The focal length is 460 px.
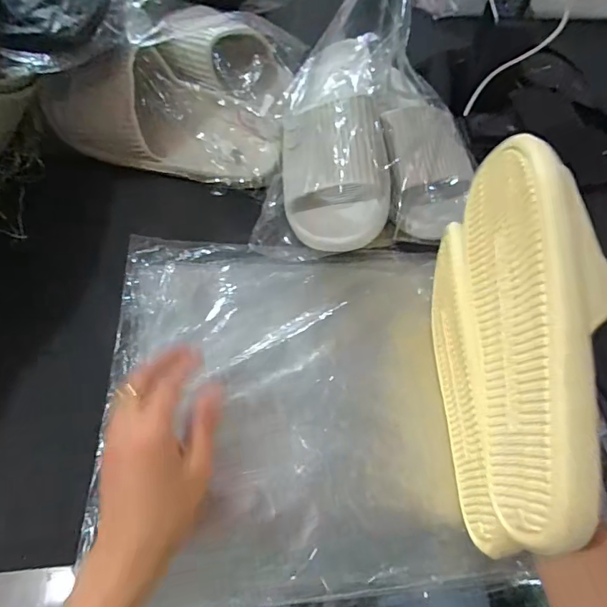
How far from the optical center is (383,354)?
423mm

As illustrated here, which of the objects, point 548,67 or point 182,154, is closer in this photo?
point 182,154

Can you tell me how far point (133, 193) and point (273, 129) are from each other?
0.170 metres

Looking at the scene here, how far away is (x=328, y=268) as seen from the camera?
451mm

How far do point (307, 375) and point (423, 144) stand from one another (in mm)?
269

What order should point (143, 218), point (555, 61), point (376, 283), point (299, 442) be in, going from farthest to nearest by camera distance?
point (555, 61) > point (143, 218) > point (376, 283) > point (299, 442)

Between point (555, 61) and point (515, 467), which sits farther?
point (555, 61)

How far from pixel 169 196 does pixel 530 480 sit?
0.438m

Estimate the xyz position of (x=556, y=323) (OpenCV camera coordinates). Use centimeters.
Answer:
(13.2, 1.1, 24.0)

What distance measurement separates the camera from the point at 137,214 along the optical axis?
1.648 feet

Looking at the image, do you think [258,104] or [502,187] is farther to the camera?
[258,104]

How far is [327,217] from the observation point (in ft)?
1.492

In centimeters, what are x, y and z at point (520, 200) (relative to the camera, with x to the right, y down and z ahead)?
(13.1, -6.2, 27.7)

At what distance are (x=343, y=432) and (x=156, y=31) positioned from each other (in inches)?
18.13

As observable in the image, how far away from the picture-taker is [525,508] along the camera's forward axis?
251 mm

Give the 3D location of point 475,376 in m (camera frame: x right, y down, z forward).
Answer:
(0.122, 0.052, 0.326)

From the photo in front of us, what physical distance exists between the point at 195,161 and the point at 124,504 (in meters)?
0.368

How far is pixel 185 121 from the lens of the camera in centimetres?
50.9

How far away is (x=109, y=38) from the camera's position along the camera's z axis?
18.51 inches

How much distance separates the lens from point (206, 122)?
20.24 inches

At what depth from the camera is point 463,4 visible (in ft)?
2.398

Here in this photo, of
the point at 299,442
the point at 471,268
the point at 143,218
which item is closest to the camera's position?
the point at 471,268

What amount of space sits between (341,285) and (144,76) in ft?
0.999
